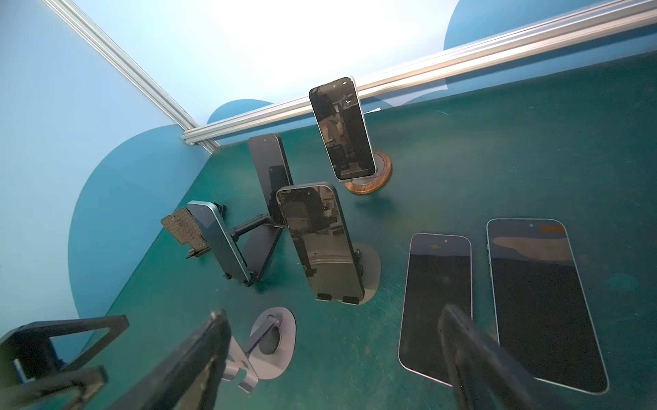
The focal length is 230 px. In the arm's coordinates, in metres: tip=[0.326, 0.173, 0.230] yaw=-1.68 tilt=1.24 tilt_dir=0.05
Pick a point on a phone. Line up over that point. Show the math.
Phone: pixel (546, 332)
Going straight down, the gripper lands at: (417, 373)
Gap right in the picture: about 0.122 m
Gap up in the picture: about 0.021 m
Picture right, in the arm's axes = (cos(yaw), sin(yaw)) = (cos(-1.68), sin(-1.68)) = (-0.109, -0.994)
Picture up, in the arm's axes = (-sin(yaw), cos(yaw)) = (0.994, -0.109)
Move = gap right * picture right + gap up * picture up = 0.122 * (-0.109, -0.994) + 0.021 * (0.994, -0.109) = (0.008, -0.124) m
Goal = tip + move = (0.326, 0.173) + (0.008, -0.124) = (0.334, 0.049) m
Distance to move = sqrt(0.008^2 + (-0.124)^2) = 0.124 m
Lined up before the move (within 0.02 m)? 0.124 >= 0.02, so no
